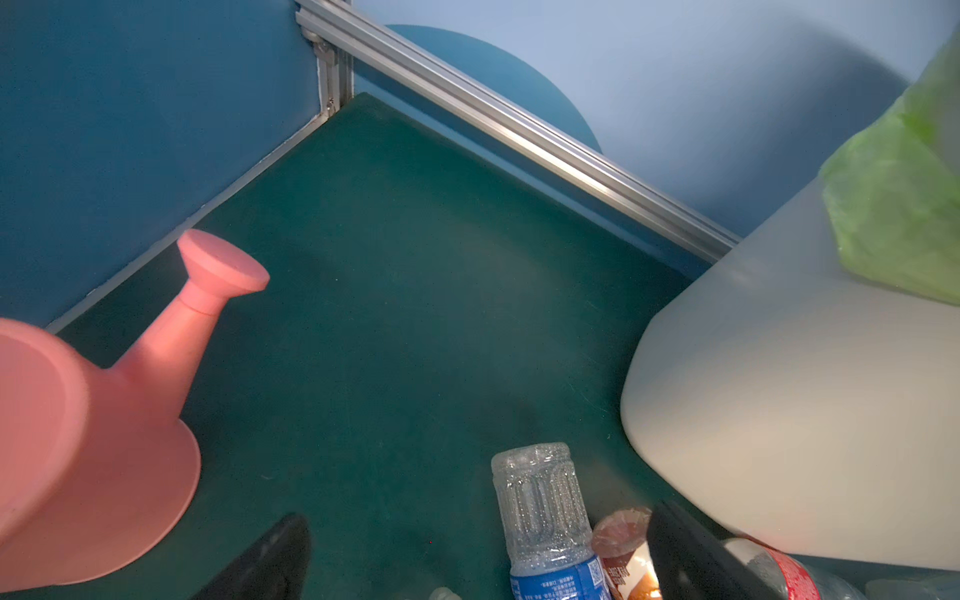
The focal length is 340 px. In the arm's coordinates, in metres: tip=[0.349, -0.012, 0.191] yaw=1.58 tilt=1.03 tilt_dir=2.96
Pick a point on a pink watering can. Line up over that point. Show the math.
Pink watering can: at (98, 444)
Going straight down, the gripper lands at: (394, 531)
Error right in the picture ~ -0.134 m
Error up in the picture ~ 0.027 m
Picture right, in the arm's axes = (cos(yaw), sin(yaw)) = (cos(1.58), sin(1.58)) = (-0.009, 1.000)
Picture up, in the arm's axes = (-sin(yaw), cos(yaw)) = (-1.000, -0.009)
Move = error right * picture right + error up * picture up = -0.134 * (-0.009, 1.000) + 0.027 * (-1.000, -0.009) = (-0.026, -0.134) m
Goal = tip + move = (0.349, -0.012) + (-0.026, -0.134) = (0.323, -0.146) m
Distance to move = sqrt((-0.026)**2 + (-0.134)**2) = 0.136 m
Lined up before the move (within 0.02 m)? 0.136 >= 0.02, so no
